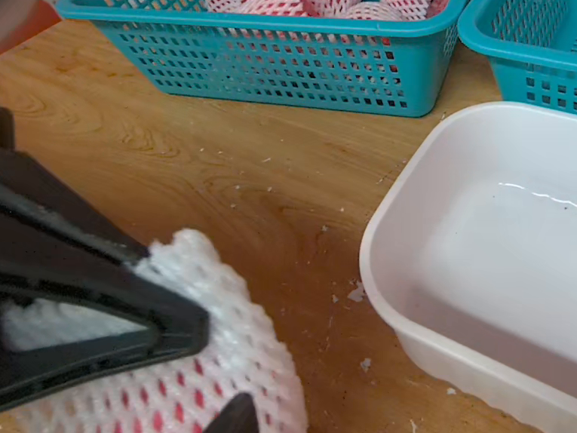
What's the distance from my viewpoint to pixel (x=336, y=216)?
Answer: The camera is 37.8 cm from pixel (x=336, y=216).
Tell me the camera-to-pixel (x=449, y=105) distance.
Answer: That's 41.8 cm.
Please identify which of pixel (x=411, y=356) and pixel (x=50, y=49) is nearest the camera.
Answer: Pixel (x=411, y=356) is nearer.
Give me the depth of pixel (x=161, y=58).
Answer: Around 48.5 cm.
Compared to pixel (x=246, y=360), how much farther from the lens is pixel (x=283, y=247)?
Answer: Estimated 18.5 cm.
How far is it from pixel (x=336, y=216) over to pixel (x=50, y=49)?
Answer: Just about 46.4 cm.
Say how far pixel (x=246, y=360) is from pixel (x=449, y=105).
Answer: Around 30.3 cm, point to point.
